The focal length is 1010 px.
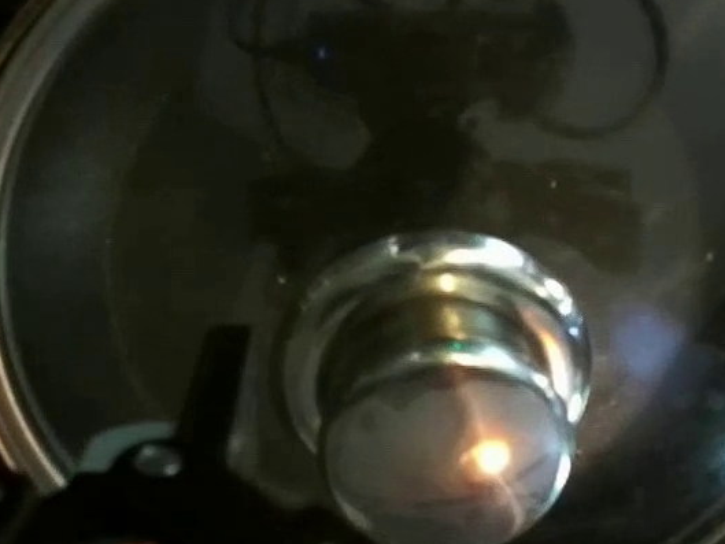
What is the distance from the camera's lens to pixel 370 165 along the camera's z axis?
19.6 centimetres

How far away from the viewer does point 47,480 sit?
217 mm

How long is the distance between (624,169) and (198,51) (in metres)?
0.086

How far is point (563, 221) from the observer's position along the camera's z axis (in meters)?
0.203

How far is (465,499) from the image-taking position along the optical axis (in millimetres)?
175

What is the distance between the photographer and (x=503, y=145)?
0.195m

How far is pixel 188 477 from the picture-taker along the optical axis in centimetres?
11.1

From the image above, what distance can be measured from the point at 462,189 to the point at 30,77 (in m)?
0.084

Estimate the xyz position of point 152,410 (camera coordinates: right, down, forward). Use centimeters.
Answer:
(-4.7, 3.1, 22.2)

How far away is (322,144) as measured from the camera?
0.195m

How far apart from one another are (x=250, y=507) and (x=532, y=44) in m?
0.115

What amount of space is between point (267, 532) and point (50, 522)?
0.097ft

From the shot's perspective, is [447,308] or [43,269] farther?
[43,269]

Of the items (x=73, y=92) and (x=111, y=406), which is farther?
(x=111, y=406)

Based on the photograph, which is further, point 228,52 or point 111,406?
point 111,406

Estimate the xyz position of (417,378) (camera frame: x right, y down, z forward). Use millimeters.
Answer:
(9, 18, 168)

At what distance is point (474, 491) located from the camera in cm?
17.4

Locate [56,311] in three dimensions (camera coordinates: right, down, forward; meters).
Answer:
(-0.064, 0.008, 0.209)

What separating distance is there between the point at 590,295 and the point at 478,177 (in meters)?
0.037

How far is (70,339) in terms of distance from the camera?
21.2 centimetres

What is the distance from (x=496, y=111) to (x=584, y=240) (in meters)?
0.033
